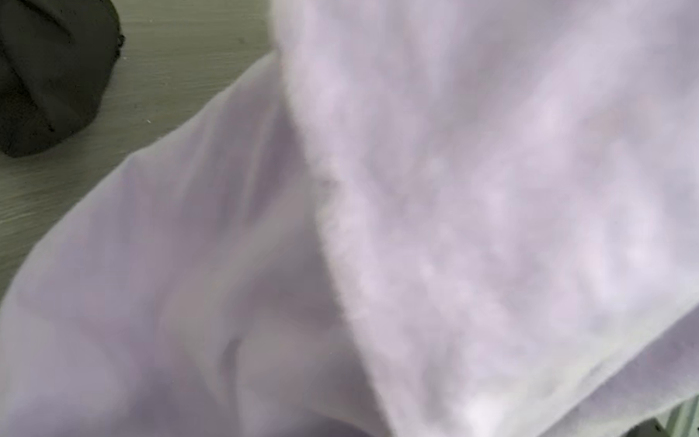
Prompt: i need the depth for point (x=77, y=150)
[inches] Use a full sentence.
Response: The range from the camera to point (x=77, y=150) is 12.2 in.

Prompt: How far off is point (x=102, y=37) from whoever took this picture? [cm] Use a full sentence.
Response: Point (x=102, y=37) sits 31.3 cm from the camera.

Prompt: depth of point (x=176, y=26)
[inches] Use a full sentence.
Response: Along the camera's viewing axis, point (x=176, y=26) is 17.3 in out.

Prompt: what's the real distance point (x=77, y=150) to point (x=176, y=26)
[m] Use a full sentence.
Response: The distance from point (x=77, y=150) to point (x=176, y=26) is 0.170 m.

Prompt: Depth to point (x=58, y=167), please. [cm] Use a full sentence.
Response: Seen from the camera, point (x=58, y=167) lies at a depth of 29.6 cm.

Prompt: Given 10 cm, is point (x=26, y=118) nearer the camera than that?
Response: No.

